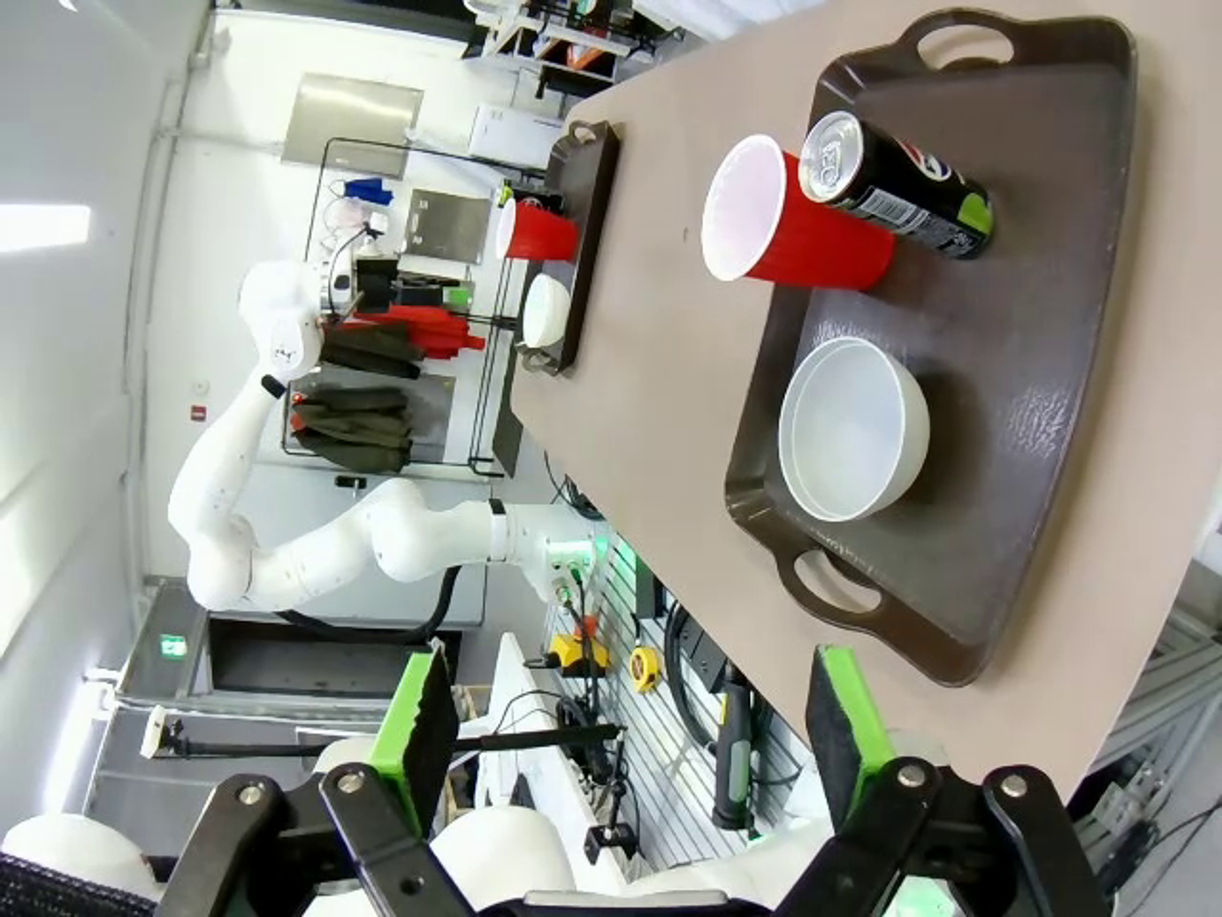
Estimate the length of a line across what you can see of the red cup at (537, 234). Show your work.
Actual span ≈ 8.1 cm
Edge pixels: (536, 258), (540, 206)
Span in the image = √((540 − 536)² + (258 − 206)²) = 52 px
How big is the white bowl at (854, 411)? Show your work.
Actual span ≈ 11.2 cm
Edge pixels: (854, 339), (854, 518)
Span in the image = 518 − 339 = 179 px
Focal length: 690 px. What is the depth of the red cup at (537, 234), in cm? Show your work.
Distance = focal length × actual span / span in the image = 690 × 8.1 / 52 = 107.5 cm
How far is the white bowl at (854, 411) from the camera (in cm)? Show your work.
Distance = focal length × actual span / span in the image = 690 × 11.2 / 179 = 43.2 cm
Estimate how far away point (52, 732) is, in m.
2.54
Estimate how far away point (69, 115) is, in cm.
204.8
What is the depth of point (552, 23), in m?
2.75
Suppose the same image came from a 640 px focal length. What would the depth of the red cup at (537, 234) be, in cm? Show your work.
Distance = focal length × actual span / span in the image = 640 × 8.1 / 52 = 99.7 cm
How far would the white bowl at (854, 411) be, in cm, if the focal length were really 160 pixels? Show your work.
Distance = focal length × actual span / span in the image = 160 × 11.2 / 179 = 10.0 cm
